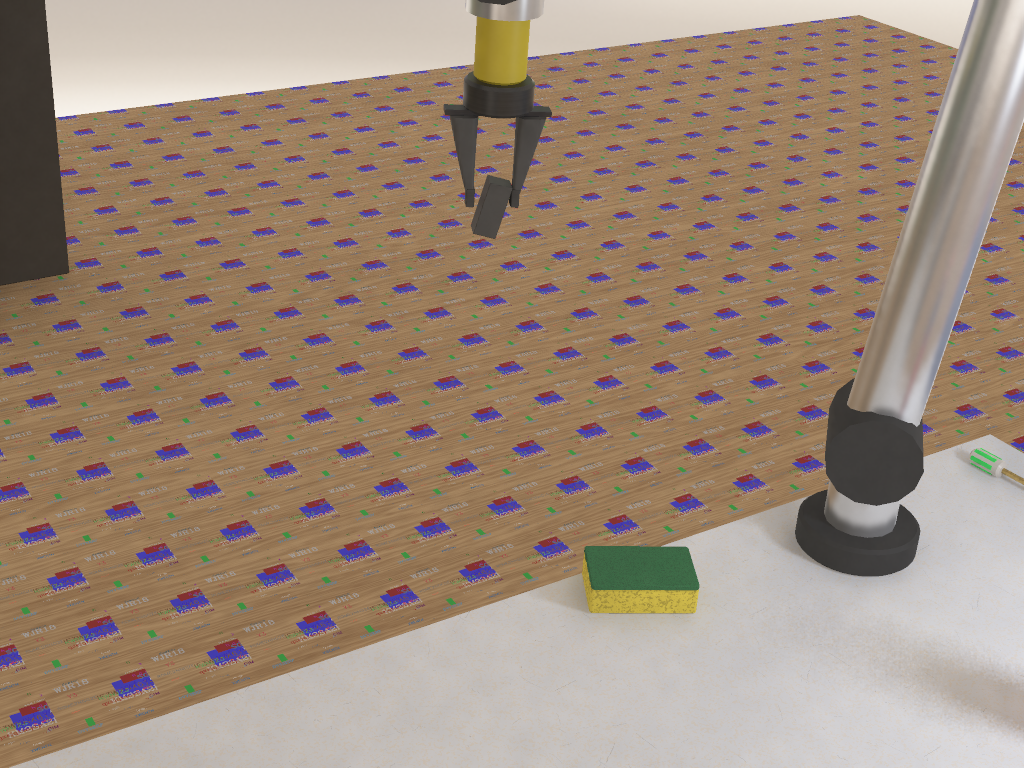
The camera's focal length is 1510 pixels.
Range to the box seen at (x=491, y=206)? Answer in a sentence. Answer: The camera sees the box seen at (x=491, y=206) at a depth of 1.6 m.
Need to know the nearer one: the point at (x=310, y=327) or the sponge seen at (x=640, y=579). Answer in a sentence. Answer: Looking at the point at (x=310, y=327) and the sponge seen at (x=640, y=579), what sits nearer the lens is the sponge seen at (x=640, y=579).
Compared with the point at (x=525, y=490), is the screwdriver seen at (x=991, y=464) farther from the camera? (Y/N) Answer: N.
